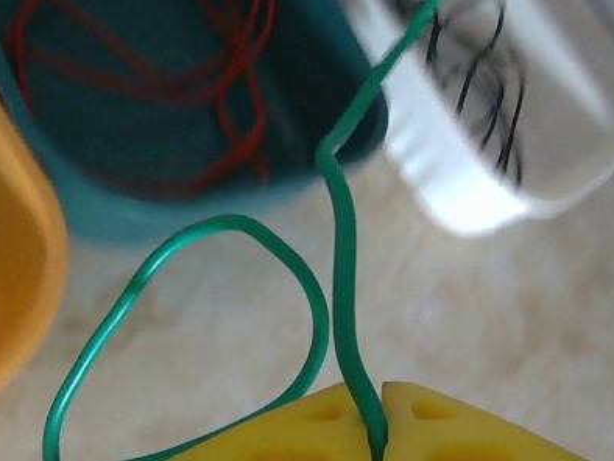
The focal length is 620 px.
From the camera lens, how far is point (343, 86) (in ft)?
1.015

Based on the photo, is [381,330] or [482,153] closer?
[381,330]

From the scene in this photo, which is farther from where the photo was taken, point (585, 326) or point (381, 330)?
point (585, 326)

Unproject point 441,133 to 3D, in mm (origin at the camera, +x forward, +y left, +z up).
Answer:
(315, -71, 51)

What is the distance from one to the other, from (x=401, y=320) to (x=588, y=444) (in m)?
0.140

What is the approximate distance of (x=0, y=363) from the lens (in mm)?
175

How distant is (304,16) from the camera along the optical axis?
31.8 centimetres

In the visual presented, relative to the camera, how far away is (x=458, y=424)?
0.077m

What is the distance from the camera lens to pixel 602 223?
45.0 cm

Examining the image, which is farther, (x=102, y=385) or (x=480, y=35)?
(x=480, y=35)

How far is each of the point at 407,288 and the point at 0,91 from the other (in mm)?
215

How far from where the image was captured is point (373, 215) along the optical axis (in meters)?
0.343

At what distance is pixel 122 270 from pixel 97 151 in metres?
0.055

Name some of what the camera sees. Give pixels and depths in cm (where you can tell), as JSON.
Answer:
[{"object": "white tray", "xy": [569, 147], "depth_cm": 40.7}, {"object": "teal tray", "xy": [119, 211], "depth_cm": 20.3}, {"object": "green cable", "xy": [338, 221]}]

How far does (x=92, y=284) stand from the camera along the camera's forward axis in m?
0.257

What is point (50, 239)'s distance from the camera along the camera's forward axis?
18.9 cm

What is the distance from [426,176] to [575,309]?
0.480ft

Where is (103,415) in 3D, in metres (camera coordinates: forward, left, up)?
(0.239, 0.074, -0.068)
